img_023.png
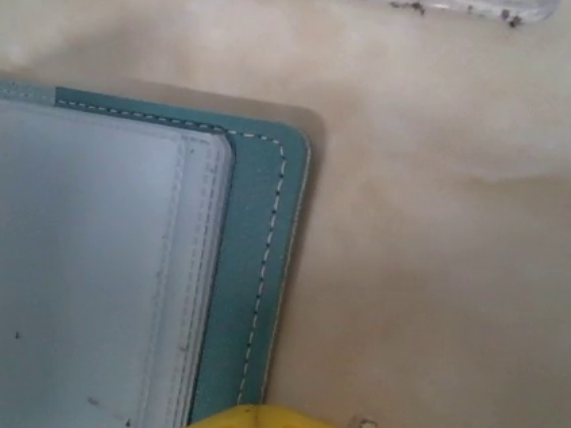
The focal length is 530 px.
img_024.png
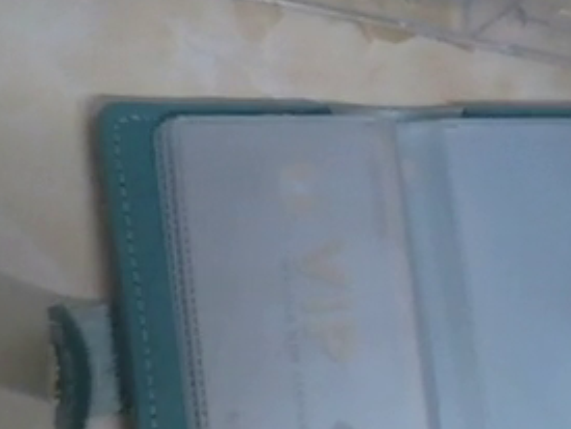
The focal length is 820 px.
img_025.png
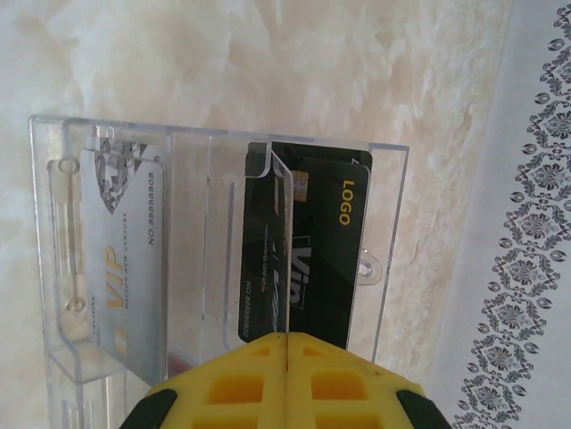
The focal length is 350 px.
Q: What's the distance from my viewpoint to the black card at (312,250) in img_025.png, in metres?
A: 0.128
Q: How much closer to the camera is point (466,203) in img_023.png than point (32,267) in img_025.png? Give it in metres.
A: 0.060
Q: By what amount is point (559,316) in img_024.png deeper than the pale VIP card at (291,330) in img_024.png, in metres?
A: 0.041
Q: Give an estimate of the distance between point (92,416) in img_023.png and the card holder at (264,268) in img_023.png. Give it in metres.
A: 0.045
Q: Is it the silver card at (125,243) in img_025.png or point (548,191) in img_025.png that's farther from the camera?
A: point (548,191) in img_025.png
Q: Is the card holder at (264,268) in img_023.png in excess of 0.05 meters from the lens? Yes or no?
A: Yes
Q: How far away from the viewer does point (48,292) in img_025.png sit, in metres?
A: 0.146
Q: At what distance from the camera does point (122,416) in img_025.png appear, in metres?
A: 0.183
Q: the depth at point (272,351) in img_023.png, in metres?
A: 0.092
